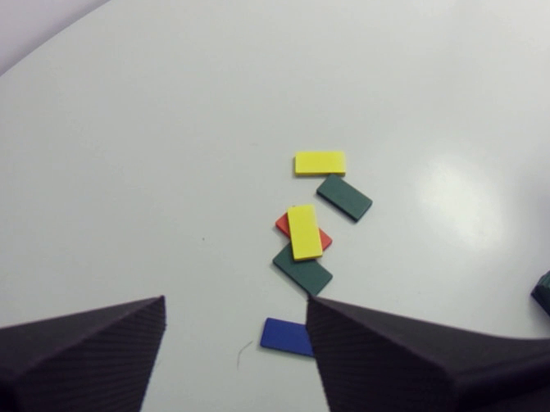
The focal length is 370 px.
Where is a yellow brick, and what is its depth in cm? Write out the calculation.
Pixel: (312, 162)
Opposite edges: (294, 162), (345, 162)
Size in the image = 345 − 294 = 51 px
True size ≈ 4.3 cm
Depth = focal length × true size / size in the image = 370 × 4.3 / 51 = 31.2 cm
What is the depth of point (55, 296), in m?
0.298
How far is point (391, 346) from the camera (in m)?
0.069
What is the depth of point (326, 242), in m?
0.272
